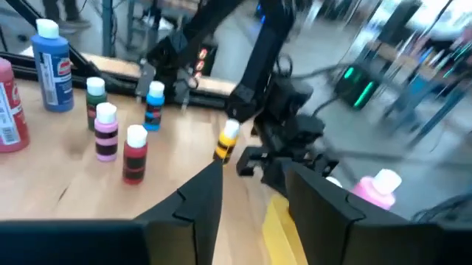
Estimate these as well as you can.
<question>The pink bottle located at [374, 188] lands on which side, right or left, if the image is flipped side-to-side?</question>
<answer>left</answer>
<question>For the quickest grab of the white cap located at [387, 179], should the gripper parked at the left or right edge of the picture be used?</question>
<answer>right</answer>
